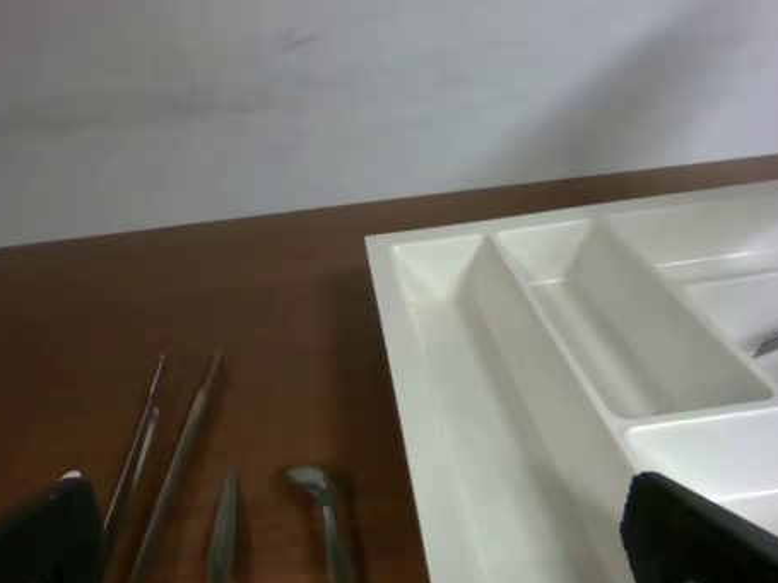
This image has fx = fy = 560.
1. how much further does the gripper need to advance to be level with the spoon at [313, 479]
15.7 centimetres from the fingertips.
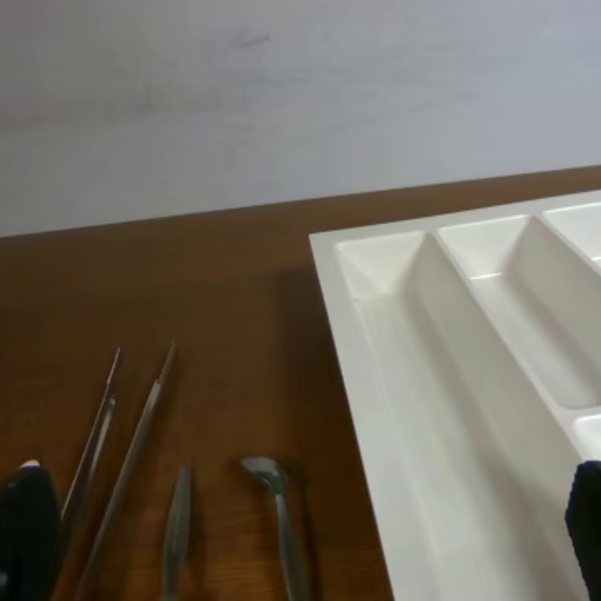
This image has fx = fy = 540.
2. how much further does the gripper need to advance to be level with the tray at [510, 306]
29.2 centimetres from the fingertips.
